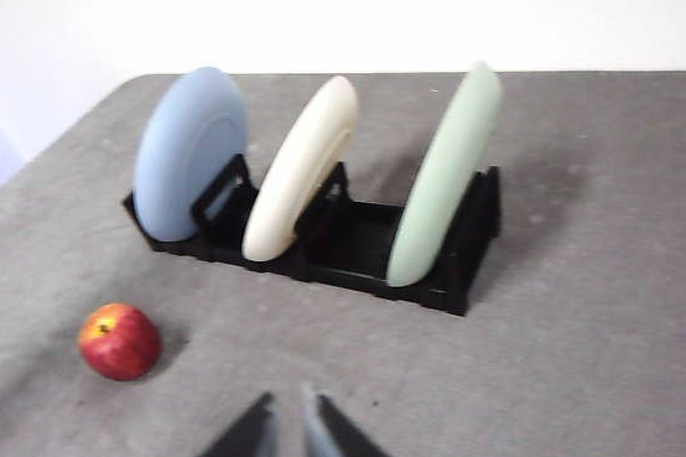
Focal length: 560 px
| the apple at 120,341 z distance from camera | 0.520 m |
| the apple at 120,341 - width | 0.077 m |
| depth to the rack at 437,290 | 0.495 m |
| sensor-to-yellow plate at 302,167 distance | 0.475 m |
